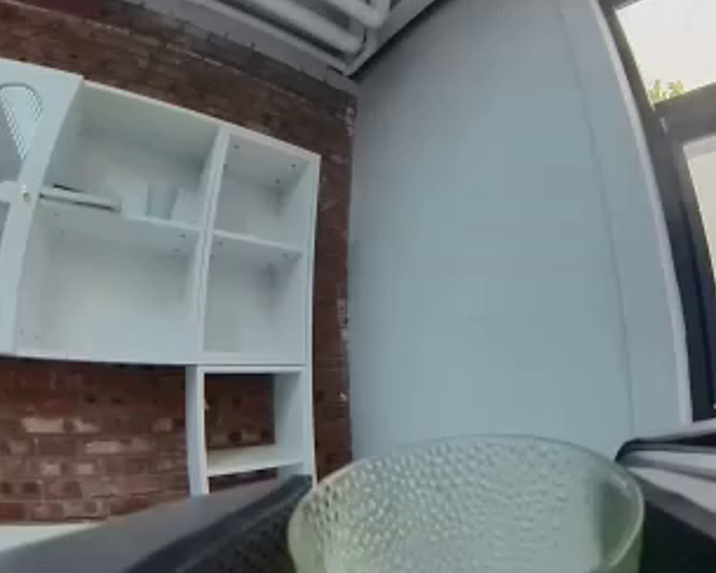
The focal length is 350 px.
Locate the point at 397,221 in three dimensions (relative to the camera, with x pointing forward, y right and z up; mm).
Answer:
(1272, 137, 233)

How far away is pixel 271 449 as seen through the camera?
1.069m

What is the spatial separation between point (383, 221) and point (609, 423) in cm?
102.5

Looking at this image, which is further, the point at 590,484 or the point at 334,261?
the point at 334,261

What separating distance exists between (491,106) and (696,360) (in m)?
0.929

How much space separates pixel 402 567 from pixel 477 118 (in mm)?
1169

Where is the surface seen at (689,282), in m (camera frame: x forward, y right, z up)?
(0.610, 0.782, 0.022)

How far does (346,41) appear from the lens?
52.23 inches

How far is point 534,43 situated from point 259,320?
122.2cm

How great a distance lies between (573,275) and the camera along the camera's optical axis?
0.694m

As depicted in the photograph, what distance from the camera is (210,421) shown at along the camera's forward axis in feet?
3.608

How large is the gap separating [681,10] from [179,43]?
1767mm

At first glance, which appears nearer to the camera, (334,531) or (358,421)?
(334,531)

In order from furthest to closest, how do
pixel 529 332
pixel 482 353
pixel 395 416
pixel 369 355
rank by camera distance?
pixel 369 355 → pixel 395 416 → pixel 482 353 → pixel 529 332

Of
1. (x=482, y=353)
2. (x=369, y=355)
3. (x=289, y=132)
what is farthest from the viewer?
(x=289, y=132)

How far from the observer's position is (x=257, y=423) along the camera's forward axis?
117.4 centimetres

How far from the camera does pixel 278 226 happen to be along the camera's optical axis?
1.266m

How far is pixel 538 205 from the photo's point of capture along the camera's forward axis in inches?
31.46

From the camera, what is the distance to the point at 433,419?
3.279 ft

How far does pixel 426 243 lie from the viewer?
1128 mm

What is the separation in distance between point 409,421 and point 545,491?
1069mm

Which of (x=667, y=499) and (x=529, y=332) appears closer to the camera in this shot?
(x=667, y=499)

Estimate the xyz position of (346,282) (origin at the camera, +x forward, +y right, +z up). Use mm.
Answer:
(1491, -49, 15)
